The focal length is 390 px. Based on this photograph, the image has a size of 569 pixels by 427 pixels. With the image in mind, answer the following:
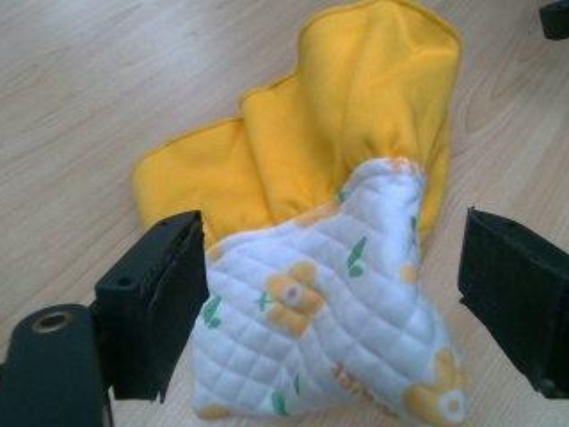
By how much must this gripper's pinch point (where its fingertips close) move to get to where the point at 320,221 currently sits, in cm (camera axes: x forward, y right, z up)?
(5.1, 0.3, 0.4)

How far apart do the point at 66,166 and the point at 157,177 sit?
8.2 cm

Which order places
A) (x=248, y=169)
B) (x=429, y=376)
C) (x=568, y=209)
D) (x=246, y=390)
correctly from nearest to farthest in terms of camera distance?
1. (x=429, y=376)
2. (x=246, y=390)
3. (x=248, y=169)
4. (x=568, y=209)

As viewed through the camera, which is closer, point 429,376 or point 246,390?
point 429,376

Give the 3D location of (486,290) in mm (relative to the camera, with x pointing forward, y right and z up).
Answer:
(89, 48, -18)

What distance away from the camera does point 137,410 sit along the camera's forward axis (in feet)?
0.570

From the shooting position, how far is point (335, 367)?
128mm

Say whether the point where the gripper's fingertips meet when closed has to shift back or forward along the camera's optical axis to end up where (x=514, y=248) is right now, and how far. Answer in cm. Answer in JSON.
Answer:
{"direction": "back", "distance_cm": 3.4}

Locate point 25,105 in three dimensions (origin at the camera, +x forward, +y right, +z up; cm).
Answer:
(26.6, -17.7, 7.4)

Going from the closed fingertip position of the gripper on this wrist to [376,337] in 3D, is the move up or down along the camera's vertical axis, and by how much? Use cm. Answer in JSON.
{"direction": "down", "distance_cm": 3.1}

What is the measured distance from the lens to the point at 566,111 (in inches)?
10.20

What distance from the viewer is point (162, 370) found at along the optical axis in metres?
0.074

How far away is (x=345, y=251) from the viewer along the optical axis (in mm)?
142

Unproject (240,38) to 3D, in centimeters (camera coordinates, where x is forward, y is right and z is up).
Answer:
(29.9, -3.3, 13.5)

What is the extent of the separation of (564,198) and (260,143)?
0.185 m

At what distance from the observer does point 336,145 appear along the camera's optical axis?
166 millimetres

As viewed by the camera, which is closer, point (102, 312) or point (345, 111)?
point (102, 312)

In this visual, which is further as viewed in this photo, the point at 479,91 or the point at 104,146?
the point at 479,91

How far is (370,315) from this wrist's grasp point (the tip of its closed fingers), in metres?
0.030

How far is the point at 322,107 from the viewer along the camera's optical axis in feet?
0.560

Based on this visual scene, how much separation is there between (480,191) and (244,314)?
0.160m

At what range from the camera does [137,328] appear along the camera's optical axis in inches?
2.67

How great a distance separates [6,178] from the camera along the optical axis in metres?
0.237

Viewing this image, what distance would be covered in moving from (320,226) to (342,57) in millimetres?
78

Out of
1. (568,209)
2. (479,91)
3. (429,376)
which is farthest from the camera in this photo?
(479,91)

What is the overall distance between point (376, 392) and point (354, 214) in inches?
2.38

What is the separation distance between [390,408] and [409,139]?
0.097 m
